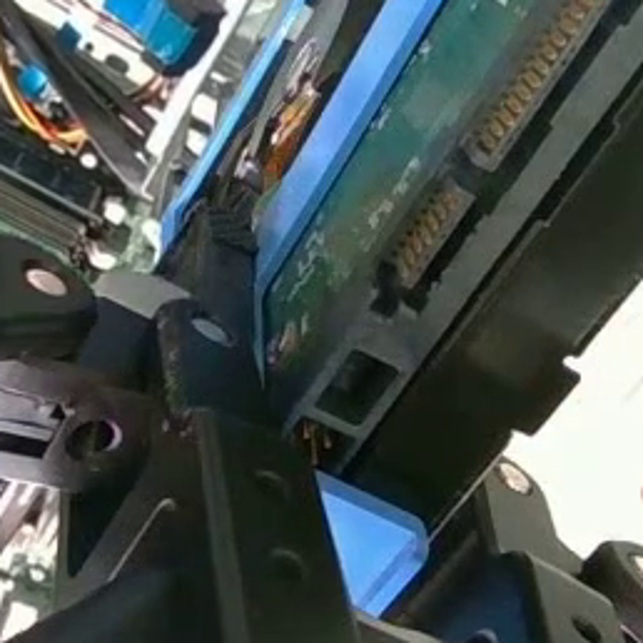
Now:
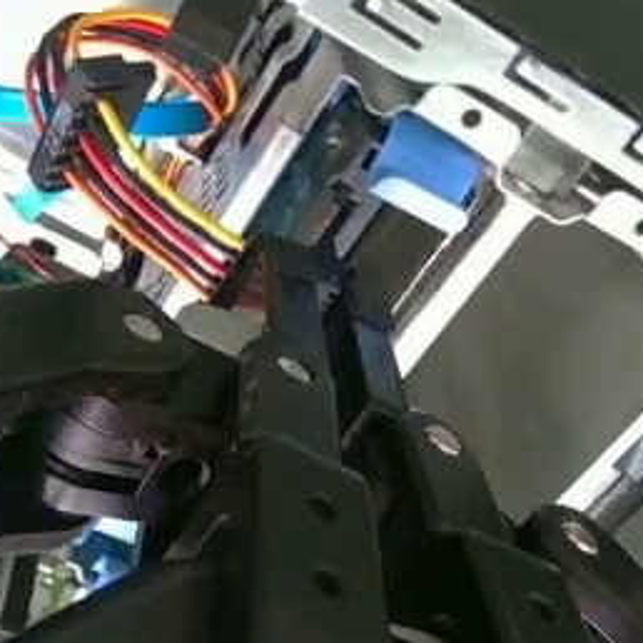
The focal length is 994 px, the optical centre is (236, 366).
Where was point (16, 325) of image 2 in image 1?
on the gripper
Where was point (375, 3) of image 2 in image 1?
out of view
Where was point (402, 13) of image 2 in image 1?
out of view
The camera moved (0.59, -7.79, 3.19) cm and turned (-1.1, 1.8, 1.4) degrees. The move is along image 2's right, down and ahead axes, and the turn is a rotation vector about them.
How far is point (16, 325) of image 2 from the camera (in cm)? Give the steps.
In image 1: it moves with the camera, so can't triangulate
Depth ~ 10.0 cm
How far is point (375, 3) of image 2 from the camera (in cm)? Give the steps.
In image 1: out of view, so can't triangulate
Depth ~ 13.3 cm
